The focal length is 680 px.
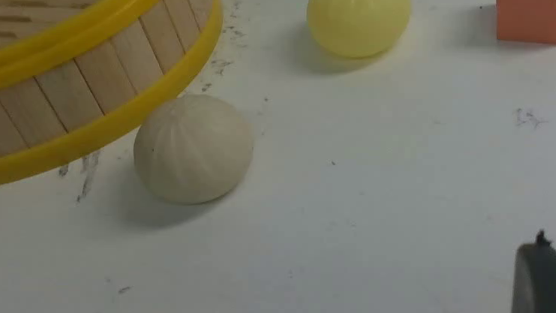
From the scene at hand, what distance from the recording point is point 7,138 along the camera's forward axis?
0.339 metres

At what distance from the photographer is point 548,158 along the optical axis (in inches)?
11.14

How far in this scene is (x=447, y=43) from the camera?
349 mm

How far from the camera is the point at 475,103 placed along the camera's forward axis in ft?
1.034

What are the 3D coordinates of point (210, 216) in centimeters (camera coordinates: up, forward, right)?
(-2.7, 30.9, -3.0)

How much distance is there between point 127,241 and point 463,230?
146 millimetres

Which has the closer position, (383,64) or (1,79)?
(1,79)

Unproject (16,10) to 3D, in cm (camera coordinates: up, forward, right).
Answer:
(8.6, 41.2, -15.1)

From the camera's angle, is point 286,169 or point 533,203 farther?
point 286,169

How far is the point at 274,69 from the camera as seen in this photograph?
1.210ft

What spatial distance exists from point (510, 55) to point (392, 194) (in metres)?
0.102

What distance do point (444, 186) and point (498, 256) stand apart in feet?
0.134

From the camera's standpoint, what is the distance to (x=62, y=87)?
0.329 meters

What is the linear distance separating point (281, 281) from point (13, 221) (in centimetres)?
14.1

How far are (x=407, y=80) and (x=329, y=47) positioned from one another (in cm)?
4.6

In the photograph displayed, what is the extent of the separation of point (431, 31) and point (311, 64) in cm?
6.8

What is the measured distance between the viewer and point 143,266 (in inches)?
11.80

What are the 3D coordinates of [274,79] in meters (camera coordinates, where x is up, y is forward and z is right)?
(0.041, 0.363, -0.002)

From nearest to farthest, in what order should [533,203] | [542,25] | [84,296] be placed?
[533,203] < [84,296] < [542,25]

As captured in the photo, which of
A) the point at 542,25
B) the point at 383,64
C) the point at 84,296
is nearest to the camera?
the point at 84,296

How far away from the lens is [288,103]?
34.7 centimetres

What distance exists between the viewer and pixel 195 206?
31.5cm

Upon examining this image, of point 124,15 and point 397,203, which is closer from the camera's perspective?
point 397,203
